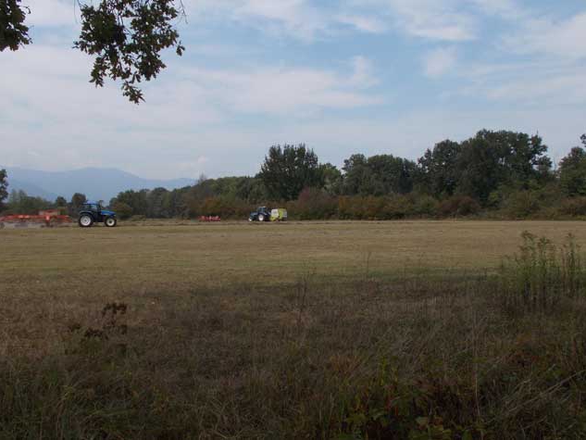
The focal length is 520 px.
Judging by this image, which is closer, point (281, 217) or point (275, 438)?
point (275, 438)

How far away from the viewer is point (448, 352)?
5.26 metres

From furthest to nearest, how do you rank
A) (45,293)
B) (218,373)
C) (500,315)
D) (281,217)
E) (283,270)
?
(281,217) → (283,270) → (45,293) → (500,315) → (218,373)

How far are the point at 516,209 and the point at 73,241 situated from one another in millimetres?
61320

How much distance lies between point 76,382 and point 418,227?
41.2 meters

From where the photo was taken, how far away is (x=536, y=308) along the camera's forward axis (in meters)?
7.38

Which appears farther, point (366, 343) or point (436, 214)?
point (436, 214)

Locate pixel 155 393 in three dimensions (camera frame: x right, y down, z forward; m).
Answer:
(-1.16, 1.46, 4.31)

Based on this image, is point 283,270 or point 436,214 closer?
point 283,270

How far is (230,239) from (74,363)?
74.4 feet

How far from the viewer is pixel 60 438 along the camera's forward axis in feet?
12.3

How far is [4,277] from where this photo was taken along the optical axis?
11.1 m

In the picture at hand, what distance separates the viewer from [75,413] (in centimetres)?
393

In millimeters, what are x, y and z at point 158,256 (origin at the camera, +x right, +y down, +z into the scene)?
(-4489, 1209, 17134)

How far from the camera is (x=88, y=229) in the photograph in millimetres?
37970

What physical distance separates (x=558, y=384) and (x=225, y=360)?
10.2 feet

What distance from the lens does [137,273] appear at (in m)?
12.1

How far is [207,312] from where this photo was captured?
24.2 ft

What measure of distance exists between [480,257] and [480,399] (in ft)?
40.4

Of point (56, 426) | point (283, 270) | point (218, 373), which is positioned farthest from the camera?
point (283, 270)

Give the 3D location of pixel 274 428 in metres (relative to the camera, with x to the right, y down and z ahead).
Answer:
(-0.15, 1.62, 4.03)

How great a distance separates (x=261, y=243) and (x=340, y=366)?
63.3ft

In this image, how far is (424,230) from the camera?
125ft
